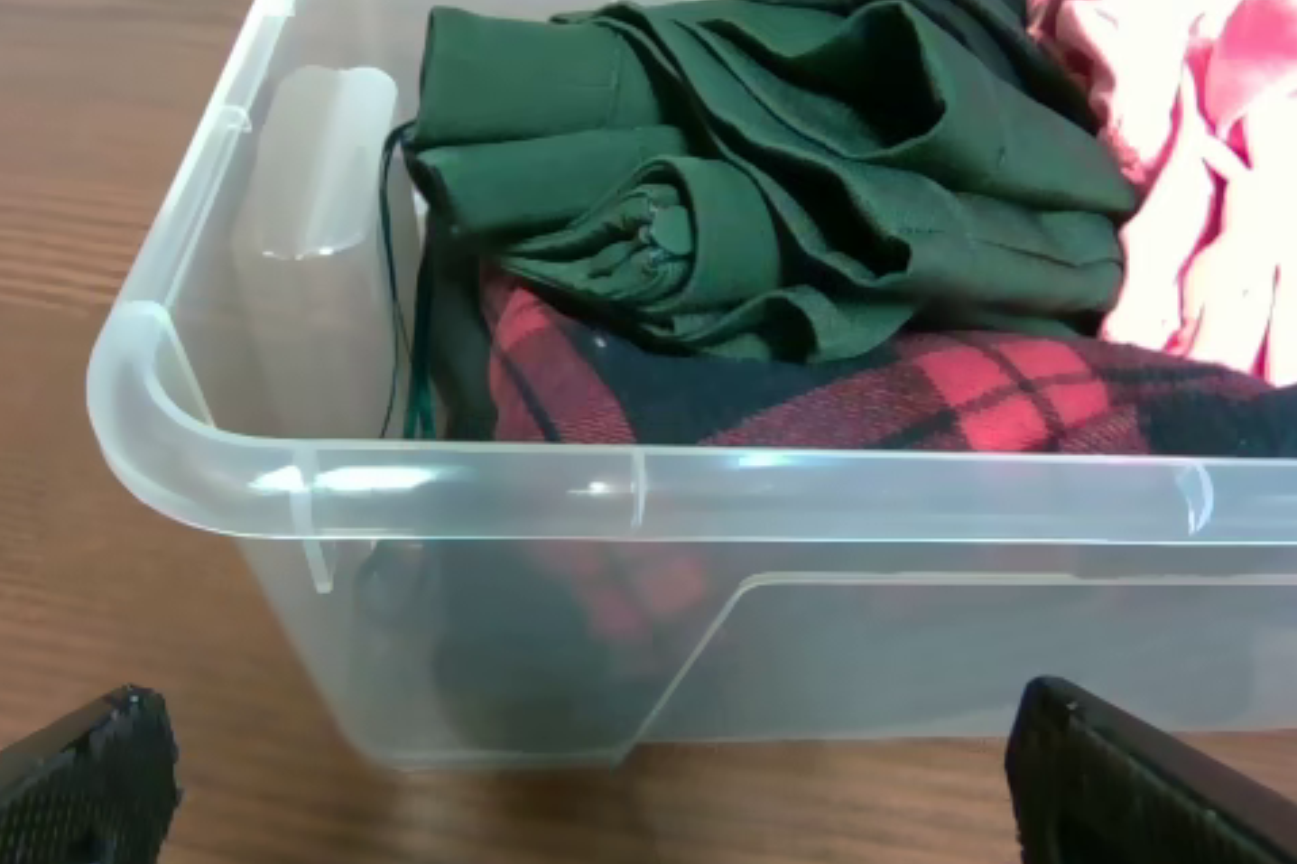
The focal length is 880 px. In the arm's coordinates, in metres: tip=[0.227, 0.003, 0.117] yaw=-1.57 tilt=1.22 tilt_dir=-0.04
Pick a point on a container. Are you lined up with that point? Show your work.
Container: at (513, 656)
Spot straight below the gripper: below the picture
Gap right in the picture ~ -0.003 m
Gap up in the picture ~ 0.044 m
Picture right, in the arm's axes = (cos(yaw), sin(yaw)) = (cos(-1.57), sin(-1.57)) = (0.001, -1.000)
Picture up, in the arm's axes = (-sin(yaw), cos(yaw)) = (1.000, 0.001)
Move = gap right * picture right + gap up * picture up = -0.003 * (0.001, -1.000) + 0.044 * (1.000, 0.001) = (0.044, 0.003) m
New position = tip + move = (0.227, 0.003) + (0.044, 0.003) = (0.271, 0.006) m
Length of the move = sqrt(0.044**2 + 0.003**2) = 0.044 m
Lined up (within 0.02 m)? 0.044 >= 0.02, so no
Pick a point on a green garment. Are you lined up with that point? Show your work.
Green garment: at (810, 150)
Spot straight below the gripper: below the picture
Gap right in the picture ~ 0.044 m
Gap up in the picture ~ 0.108 m
Picture right, in the arm's axes = (cos(yaw), sin(yaw)) = (cos(-1.57), sin(-1.57)) = (0.001, -1.000)
Picture up, in the arm's axes = (-sin(yaw), cos(yaw)) = (1.000, 0.001)
Move = gap right * picture right + gap up * picture up = 0.044 * (0.001, -1.000) + 0.108 * (1.000, 0.001) = (0.108, -0.044) m
New position = tip + move = (0.227, 0.003) + (0.108, -0.044) = (0.335, -0.041) m
Length of the move = sqrt(0.108**2 + (-0.044)**2) = 0.117 m
Lined up (within 0.02 m)? 0.117 >= 0.02, so no
